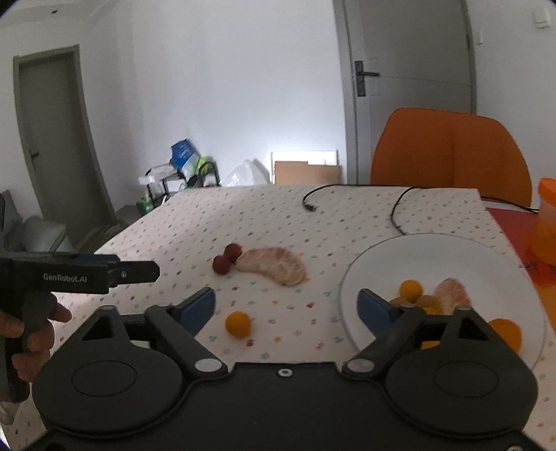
Q: Tell me whether the white plate @ (451, 250) is closer to the camera than the surface at (265, 151).
A: yes
Q: Would the small orange fruit @ (238, 323) be farther from the viewpoint than the surface at (138, 186)?
A: no
Q: Quick one: depth of the surface at (157, 329) (meters)?
A: 0.069 metres
